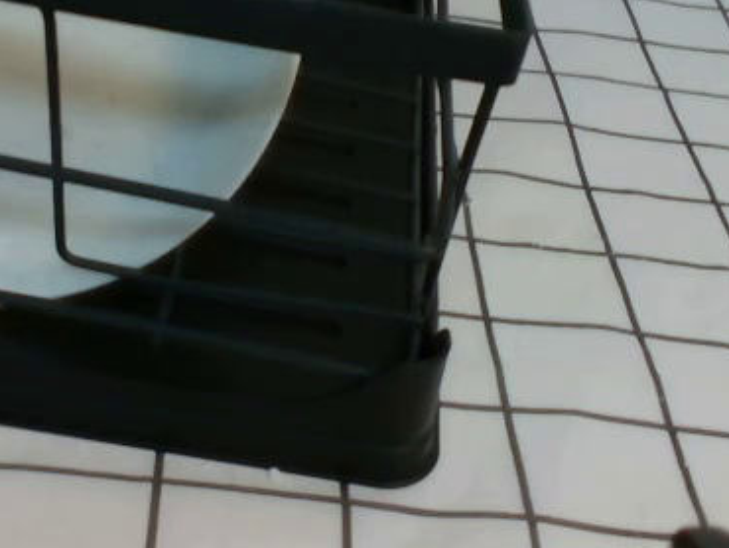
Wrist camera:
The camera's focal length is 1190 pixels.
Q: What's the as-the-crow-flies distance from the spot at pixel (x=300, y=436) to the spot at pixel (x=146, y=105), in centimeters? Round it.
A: It comes to 10 centimeters.
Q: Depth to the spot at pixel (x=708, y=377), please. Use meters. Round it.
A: Approximately 0.43 meters.
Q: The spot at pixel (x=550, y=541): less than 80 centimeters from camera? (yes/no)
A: Yes.
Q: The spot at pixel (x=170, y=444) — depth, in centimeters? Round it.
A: The camera is 34 centimeters from the spot at pixel (x=170, y=444).
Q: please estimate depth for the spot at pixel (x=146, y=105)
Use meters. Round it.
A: Estimated at 0.31 meters.
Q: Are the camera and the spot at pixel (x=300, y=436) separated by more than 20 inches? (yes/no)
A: No.
